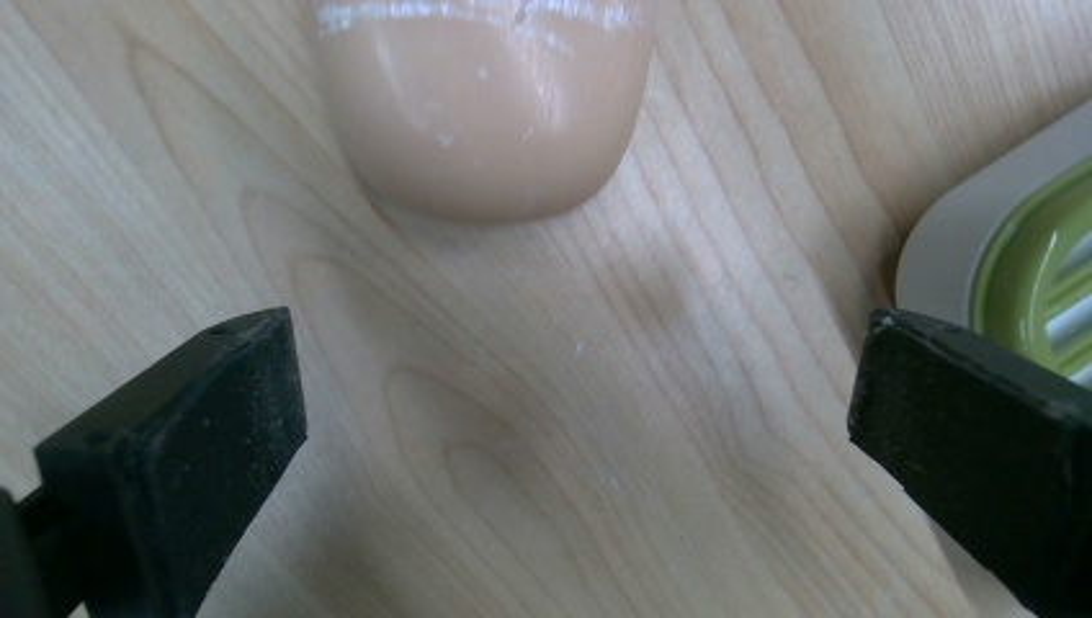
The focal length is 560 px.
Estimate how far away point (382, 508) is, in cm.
12.4
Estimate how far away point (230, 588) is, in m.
0.122
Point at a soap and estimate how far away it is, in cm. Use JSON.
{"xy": [482, 109], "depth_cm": 8.6}
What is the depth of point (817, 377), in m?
0.135
